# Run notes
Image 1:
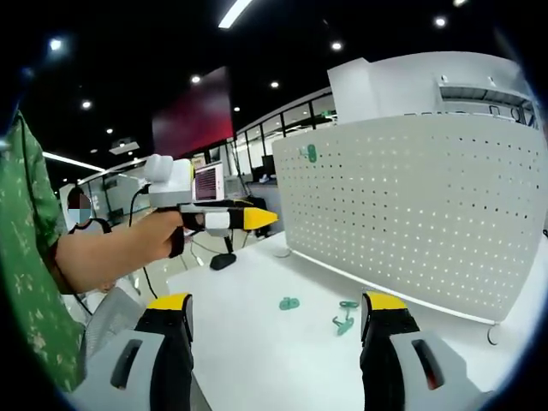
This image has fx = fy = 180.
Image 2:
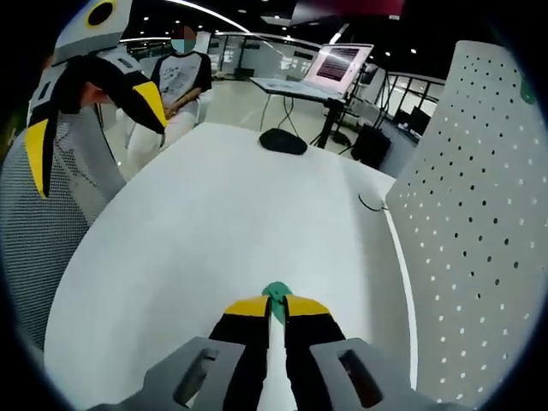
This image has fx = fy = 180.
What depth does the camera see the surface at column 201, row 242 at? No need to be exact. 0.18 m
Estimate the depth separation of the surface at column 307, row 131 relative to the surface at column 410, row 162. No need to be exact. 2.60 m
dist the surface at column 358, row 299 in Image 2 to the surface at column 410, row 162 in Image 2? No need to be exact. 0.23 m
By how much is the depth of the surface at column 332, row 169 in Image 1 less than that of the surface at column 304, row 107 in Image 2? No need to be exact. 3.65 m
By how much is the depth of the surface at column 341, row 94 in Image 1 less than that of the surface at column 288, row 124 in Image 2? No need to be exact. 0.64 m
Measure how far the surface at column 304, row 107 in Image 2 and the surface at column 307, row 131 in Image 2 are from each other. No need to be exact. 1.79 m
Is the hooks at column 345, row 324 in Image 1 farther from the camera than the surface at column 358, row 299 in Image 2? yes
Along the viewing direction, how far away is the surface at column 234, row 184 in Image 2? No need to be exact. 0.25 m
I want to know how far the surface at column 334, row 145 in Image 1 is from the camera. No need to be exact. 0.36 m
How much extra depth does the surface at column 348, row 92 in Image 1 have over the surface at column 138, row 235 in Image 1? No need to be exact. 1.96 m
